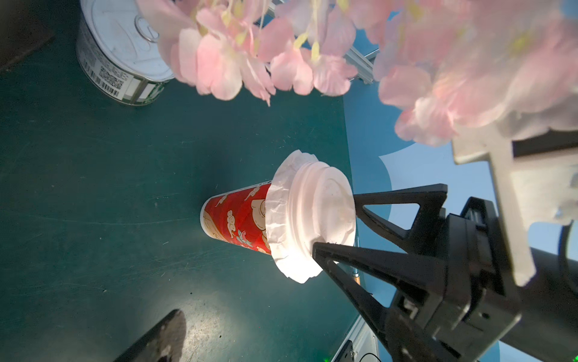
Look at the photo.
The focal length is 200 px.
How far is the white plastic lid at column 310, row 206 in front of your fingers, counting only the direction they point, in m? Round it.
0.07 m
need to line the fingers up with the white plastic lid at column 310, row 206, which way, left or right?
Right
